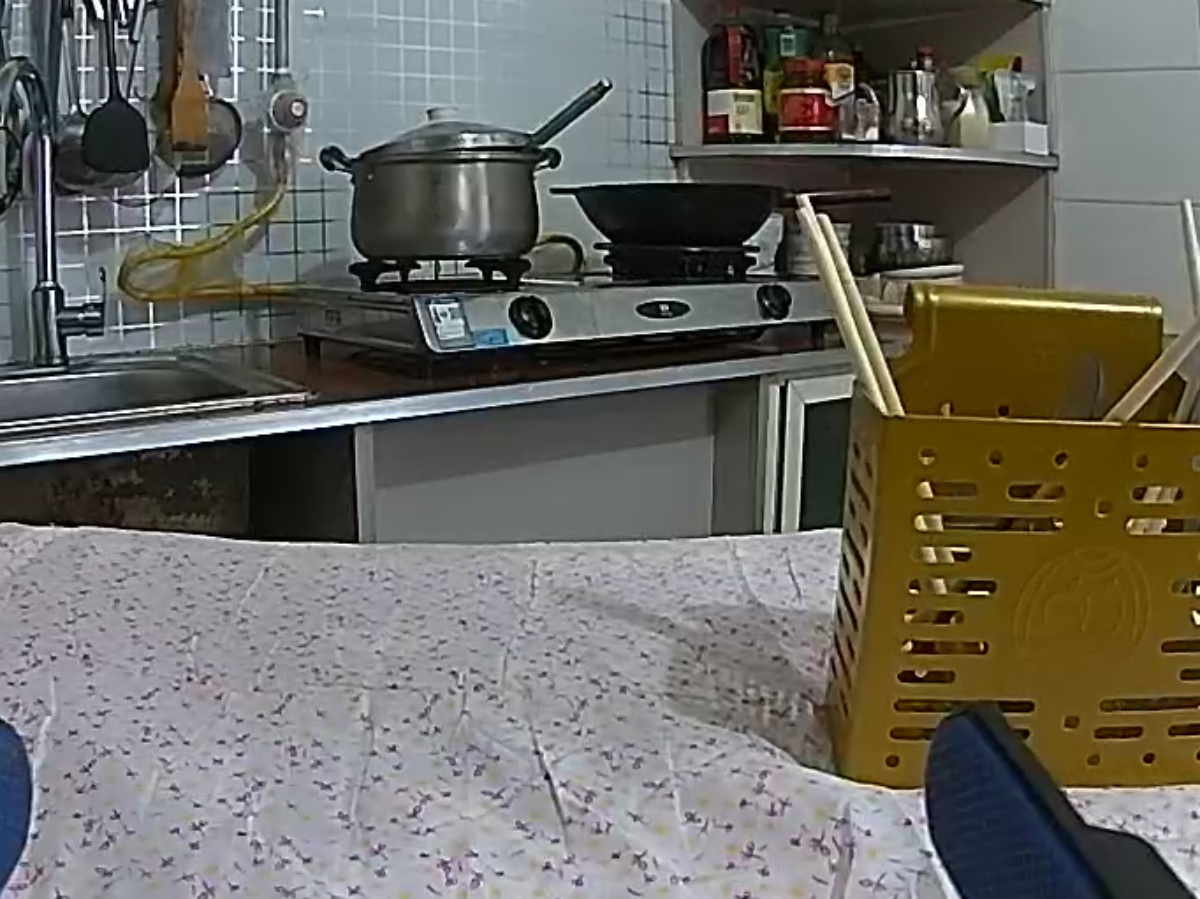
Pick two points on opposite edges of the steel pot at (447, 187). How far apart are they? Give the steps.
Physical size ≈ 17.6 cm
Opposite edges: (464, 119), (486, 258)
Size in the image = √((486 - 464)² + (258 - 119)²) = 141 px
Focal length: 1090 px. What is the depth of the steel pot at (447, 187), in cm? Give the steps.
Depth = focal length × physical size / size in the image = 1090 × 17.6 / 141 = 136.1 cm
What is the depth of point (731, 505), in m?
1.462
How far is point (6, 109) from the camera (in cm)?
114.6
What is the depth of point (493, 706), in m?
0.400
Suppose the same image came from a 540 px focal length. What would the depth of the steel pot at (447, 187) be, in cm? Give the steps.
Depth = focal length × physical size / size in the image = 540 × 17.6 / 141 = 67.4 cm
